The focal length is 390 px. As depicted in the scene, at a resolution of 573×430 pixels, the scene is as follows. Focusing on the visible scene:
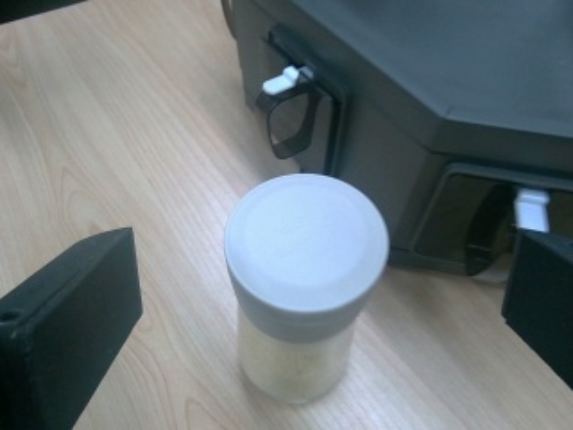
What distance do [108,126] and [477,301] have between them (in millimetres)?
447

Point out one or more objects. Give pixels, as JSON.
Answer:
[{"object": "jar", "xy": [307, 276]}]

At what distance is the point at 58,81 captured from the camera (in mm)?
526

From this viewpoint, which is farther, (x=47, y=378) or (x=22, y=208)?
(x=22, y=208)

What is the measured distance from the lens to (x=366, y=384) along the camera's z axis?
0.988 ft

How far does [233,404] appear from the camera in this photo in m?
0.29

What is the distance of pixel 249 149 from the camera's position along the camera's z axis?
449 millimetres

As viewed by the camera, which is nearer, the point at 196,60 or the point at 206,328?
the point at 206,328

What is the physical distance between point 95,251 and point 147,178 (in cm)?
36.4

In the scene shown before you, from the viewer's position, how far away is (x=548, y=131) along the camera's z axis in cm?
20.1

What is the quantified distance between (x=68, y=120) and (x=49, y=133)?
28mm

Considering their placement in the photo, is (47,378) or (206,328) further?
(206,328)

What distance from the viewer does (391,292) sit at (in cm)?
34.6

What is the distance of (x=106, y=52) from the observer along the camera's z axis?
1.862 ft

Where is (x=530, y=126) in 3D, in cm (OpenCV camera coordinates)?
(12.7, -4.6, 20.2)

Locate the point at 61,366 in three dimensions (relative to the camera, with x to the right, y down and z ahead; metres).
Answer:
(-0.038, 0.026, 0.066)

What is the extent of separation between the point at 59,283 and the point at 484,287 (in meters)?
0.36

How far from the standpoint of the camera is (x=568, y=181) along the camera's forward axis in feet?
0.72
